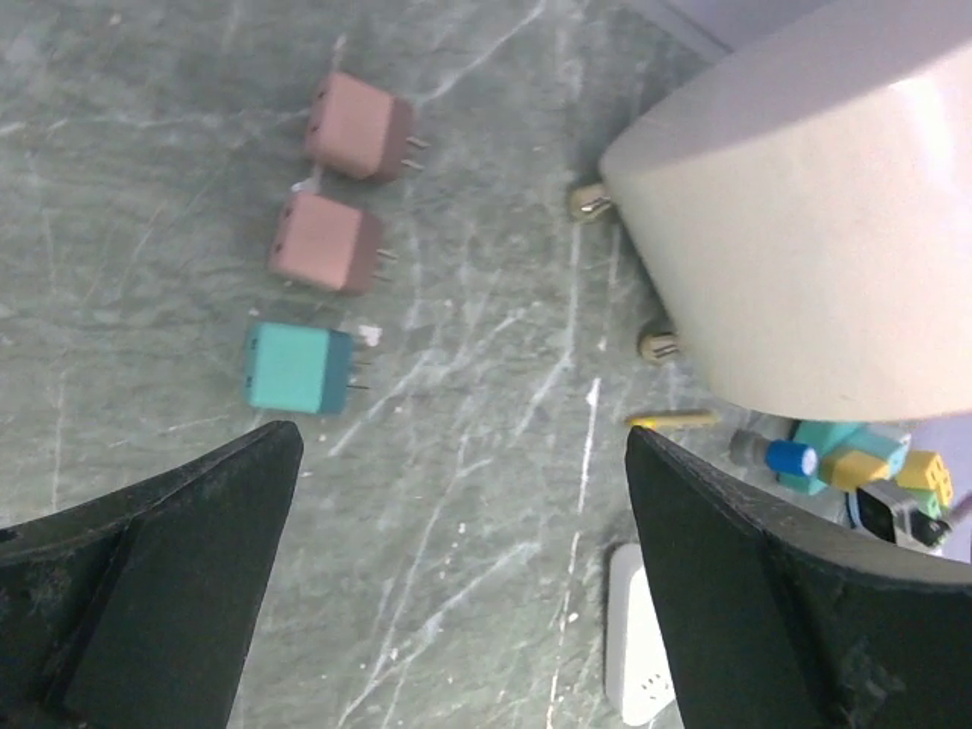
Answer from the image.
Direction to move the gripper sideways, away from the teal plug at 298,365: right.
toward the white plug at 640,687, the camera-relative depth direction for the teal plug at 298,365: farther
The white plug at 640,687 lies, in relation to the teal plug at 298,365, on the right side of it in the image.
